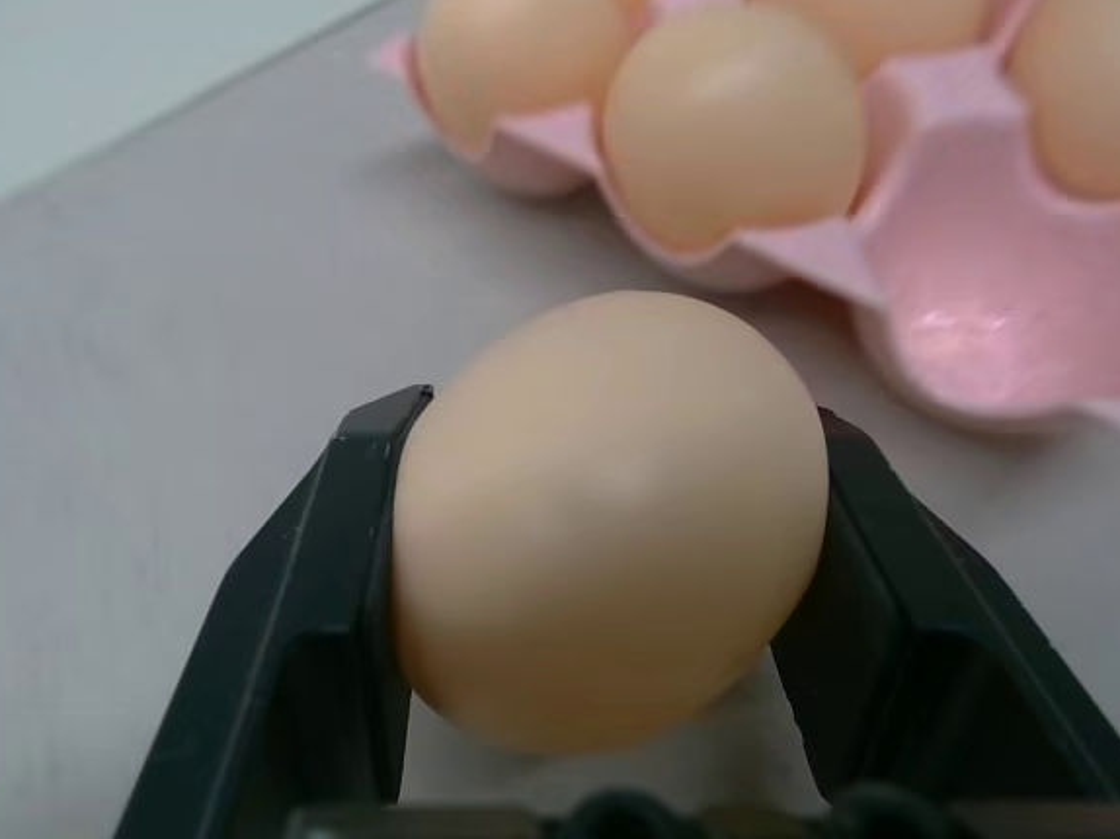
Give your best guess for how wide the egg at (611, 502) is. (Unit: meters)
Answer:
~0.039 meters
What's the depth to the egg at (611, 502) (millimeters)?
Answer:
~63 millimeters
